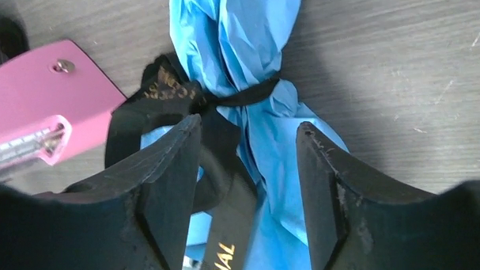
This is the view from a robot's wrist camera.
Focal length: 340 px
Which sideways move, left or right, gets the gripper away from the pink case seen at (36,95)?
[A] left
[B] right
[B]
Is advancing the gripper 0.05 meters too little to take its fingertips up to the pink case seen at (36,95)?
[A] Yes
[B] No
[A]
